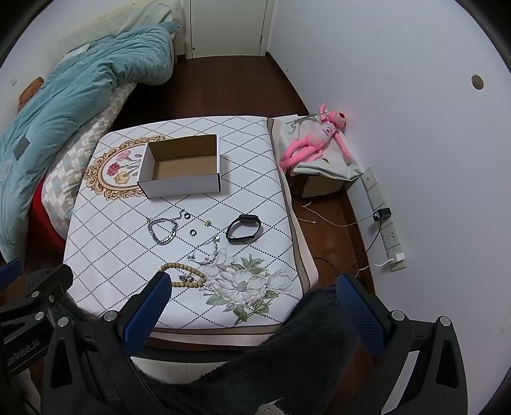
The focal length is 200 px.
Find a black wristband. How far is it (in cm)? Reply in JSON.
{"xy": [249, 219], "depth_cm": 39.9}
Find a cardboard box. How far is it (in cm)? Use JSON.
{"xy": [181, 166], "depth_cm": 46.1}
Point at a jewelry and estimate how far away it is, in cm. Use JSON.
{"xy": [187, 281], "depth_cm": 35.4}
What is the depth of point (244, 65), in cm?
161.0
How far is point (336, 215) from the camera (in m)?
0.954
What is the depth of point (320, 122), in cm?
88.9
